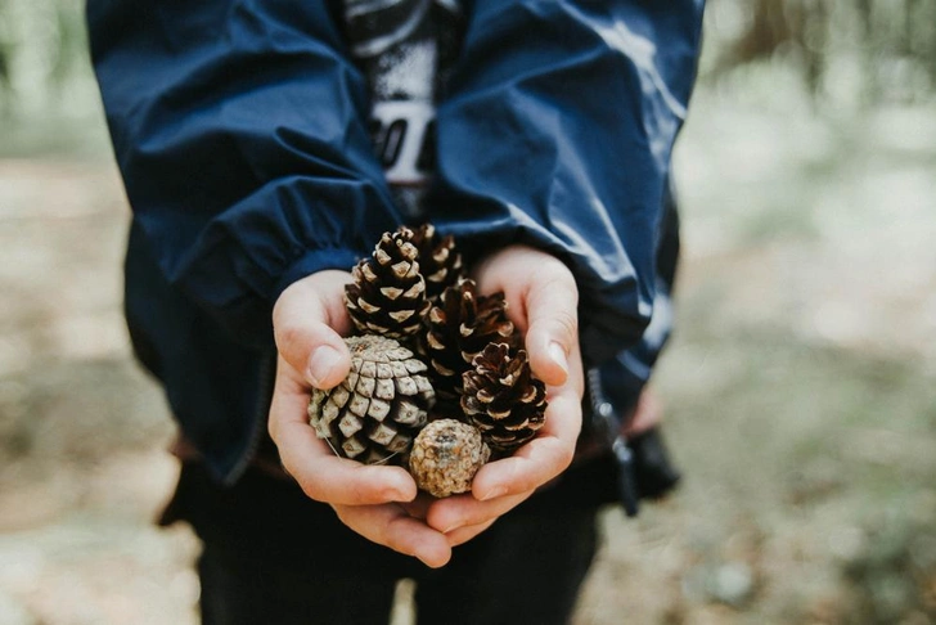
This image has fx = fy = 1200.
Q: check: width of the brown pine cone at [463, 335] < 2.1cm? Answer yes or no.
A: no
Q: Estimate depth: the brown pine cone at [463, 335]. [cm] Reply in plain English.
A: Approximately 47.4cm.
